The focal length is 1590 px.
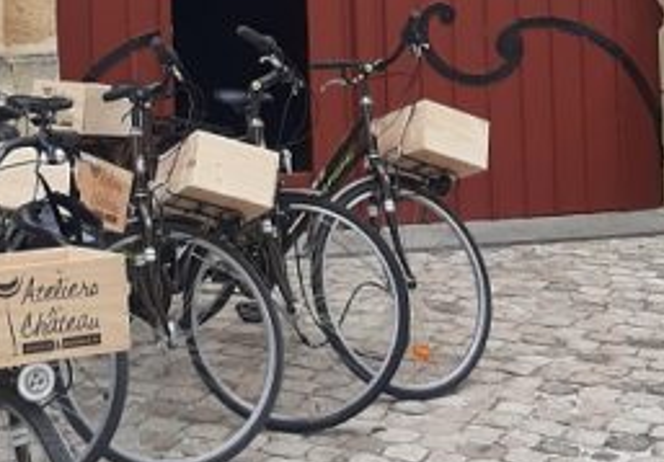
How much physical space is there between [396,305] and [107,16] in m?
3.41

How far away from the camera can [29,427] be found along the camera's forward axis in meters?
2.82

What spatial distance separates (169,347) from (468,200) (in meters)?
3.87

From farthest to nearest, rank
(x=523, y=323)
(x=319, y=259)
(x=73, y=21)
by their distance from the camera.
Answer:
(x=73, y=21) → (x=523, y=323) → (x=319, y=259)

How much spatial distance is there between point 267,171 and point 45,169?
0.63m

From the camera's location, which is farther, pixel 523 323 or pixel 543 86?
pixel 543 86

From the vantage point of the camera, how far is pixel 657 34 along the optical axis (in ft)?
27.6

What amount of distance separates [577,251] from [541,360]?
2.00 m

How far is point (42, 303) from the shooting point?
276cm

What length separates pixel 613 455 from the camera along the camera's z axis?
4.66m

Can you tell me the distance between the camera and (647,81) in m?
8.42

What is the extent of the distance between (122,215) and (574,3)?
4.47m

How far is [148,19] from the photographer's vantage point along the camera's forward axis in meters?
7.72

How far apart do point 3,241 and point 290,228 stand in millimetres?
1101

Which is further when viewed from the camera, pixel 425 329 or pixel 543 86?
pixel 543 86

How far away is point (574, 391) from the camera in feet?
17.4

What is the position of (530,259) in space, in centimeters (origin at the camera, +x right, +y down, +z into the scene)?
(91, 13, 744)

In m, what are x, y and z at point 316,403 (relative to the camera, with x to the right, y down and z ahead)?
(-0.05, 0.54, 4.99)

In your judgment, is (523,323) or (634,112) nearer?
(523,323)

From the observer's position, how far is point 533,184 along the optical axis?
832cm

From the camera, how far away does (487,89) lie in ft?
26.9

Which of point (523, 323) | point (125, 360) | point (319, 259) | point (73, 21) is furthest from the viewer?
point (73, 21)

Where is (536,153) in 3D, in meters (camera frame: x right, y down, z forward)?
(1.04, -0.40, 8.32)
